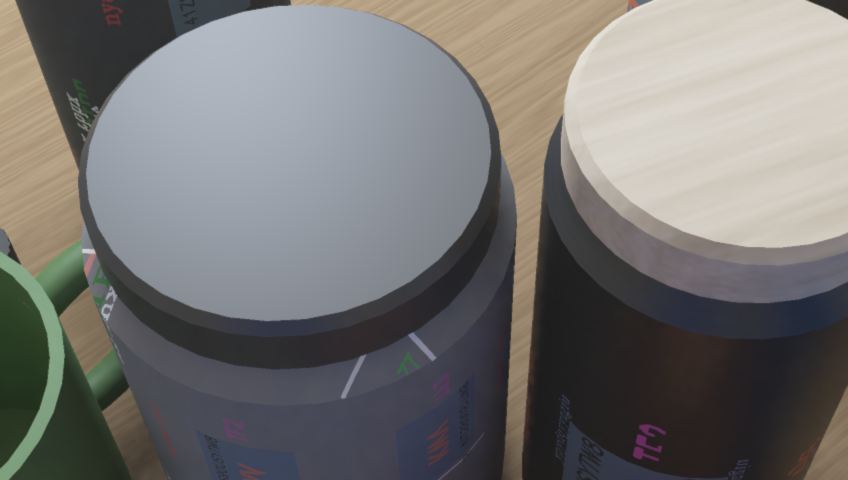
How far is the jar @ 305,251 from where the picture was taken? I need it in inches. 9.4 in.
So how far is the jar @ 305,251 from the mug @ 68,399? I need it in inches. 3.0 in.
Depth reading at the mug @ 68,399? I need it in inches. 11.2 in.
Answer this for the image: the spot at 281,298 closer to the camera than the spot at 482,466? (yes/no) Yes.
